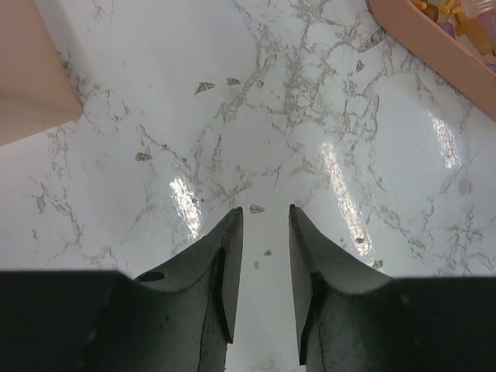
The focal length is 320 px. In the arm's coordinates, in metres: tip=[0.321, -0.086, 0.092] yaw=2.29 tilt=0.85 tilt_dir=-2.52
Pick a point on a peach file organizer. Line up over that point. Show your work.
Peach file organizer: at (39, 100)
Where the gripper would land: (253, 197)
Error right in the image ≈ -0.111 m
Error up in the image ≈ 0.055 m
Image right, in the arm's axes = (cos(yaw), sin(yaw)) = (cos(2.29), sin(2.29)) = (-0.659, 0.752)
Image up, in the arm's axes = (-sin(yaw), cos(yaw)) = (-0.752, -0.659)
Move = error right × image right + error up × image up = -0.111 × (-0.659, 0.752) + 0.055 × (-0.752, -0.659) = (0.032, -0.120) m
Goal = tip + move = (0.321, -0.086) + (0.032, -0.120) = (0.353, -0.206) m
Distance to move = √(0.032² + (-0.120)²) = 0.124 m
Lined up before moving (within 0.02 m)? 0.124 ≥ 0.02, so no
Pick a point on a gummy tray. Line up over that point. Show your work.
Gummy tray: at (400, 17)
Where the gripper would land: (253, 197)
Error right in the image ≈ 0.092 m
Error up in the image ≈ 0.117 m
Image right, in the arm's axes = (cos(yaw), sin(yaw)) = (cos(2.29), sin(2.29)) = (-0.659, 0.752)
Image up, in the arm's axes = (-sin(yaw), cos(yaw)) = (-0.752, -0.659)
Move = error right × image right + error up × image up = 0.092 × (-0.659, 0.752) + 0.117 × (-0.752, -0.659) = (-0.149, -0.008) m
Goal = tip + move = (0.321, -0.086) + (-0.149, -0.008) = (0.172, -0.094) m
Distance to move = √((-0.149)² + (-0.008)²) = 0.149 m
Lined up before moving (within 0.02 m)? 0.149 ≥ 0.02, so no
